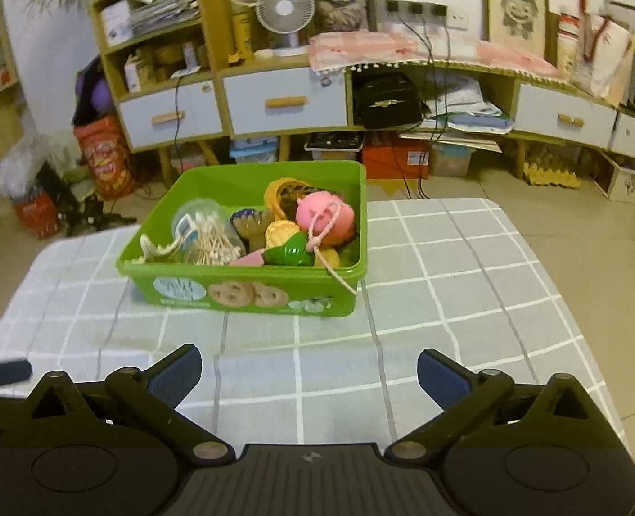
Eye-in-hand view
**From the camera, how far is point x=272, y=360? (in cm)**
27.4cm

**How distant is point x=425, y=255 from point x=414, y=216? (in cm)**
7.7cm

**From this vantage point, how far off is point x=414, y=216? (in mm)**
429mm

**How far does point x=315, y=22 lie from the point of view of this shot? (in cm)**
97.2cm

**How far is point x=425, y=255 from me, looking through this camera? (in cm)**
37.1cm

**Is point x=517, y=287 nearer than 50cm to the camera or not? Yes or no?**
Yes

